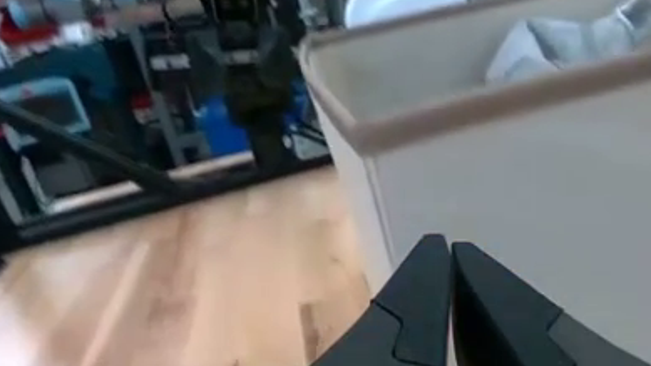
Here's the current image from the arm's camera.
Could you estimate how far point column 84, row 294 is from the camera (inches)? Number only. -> 23.1
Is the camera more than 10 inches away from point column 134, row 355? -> Yes
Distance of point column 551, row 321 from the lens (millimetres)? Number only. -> 68
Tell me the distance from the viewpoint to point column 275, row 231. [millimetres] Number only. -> 613
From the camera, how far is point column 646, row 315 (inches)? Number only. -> 6.4
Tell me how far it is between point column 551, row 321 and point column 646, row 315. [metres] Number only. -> 0.124
